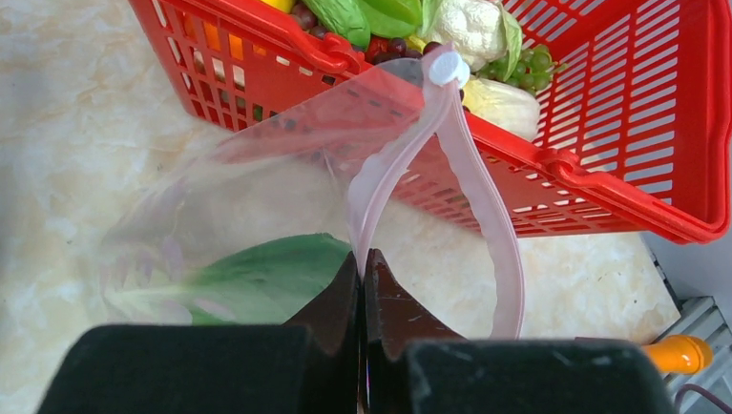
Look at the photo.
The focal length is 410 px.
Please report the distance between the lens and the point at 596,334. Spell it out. five hundred thirty-one millimetres
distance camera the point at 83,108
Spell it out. three hundred ninety-three millimetres
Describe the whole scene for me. A gripper is holding a clear plastic bag with a pinkish rim and a green leaf inside it, over a cream marbled surface. Behind it is a red slatted basket holding mixed produce, including green grapes and what looks like cauliflower. An orange handle-like object sits near the lower right edge.
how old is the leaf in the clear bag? Can't tell from a photo
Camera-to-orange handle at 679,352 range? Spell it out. five hundred seventeen millimetres
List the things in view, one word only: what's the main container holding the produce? Basket
